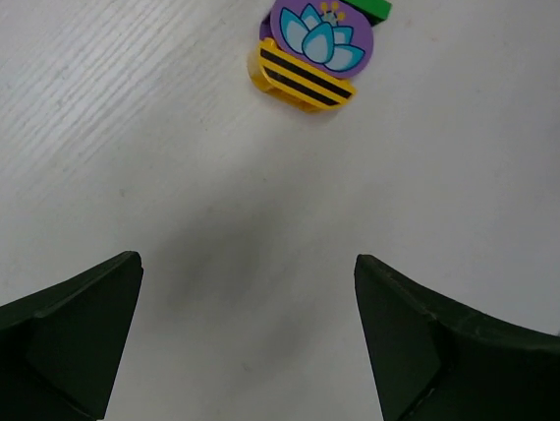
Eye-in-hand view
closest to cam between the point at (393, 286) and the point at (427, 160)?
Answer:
the point at (393, 286)
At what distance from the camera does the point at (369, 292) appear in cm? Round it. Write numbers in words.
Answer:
thirteen centimetres
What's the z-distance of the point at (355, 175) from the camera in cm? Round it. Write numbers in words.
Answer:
twenty-eight centimetres
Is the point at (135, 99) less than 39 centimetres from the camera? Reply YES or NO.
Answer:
YES
